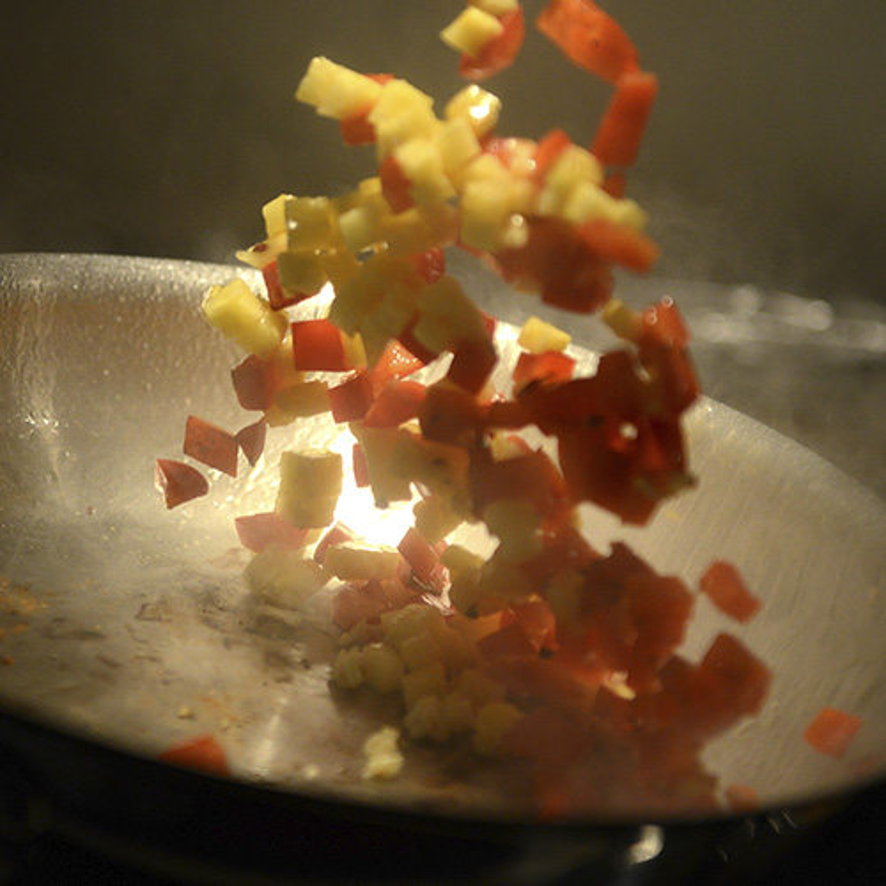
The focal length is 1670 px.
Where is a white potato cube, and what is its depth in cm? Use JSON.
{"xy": [337, 89], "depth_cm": 32.7}
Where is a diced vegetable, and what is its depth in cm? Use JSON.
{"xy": [626, 119], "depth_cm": 31.7}
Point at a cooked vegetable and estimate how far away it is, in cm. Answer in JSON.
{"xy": [199, 755], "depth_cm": 27.6}
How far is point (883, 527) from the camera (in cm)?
35.7
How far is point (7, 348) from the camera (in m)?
0.403
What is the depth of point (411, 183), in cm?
31.3
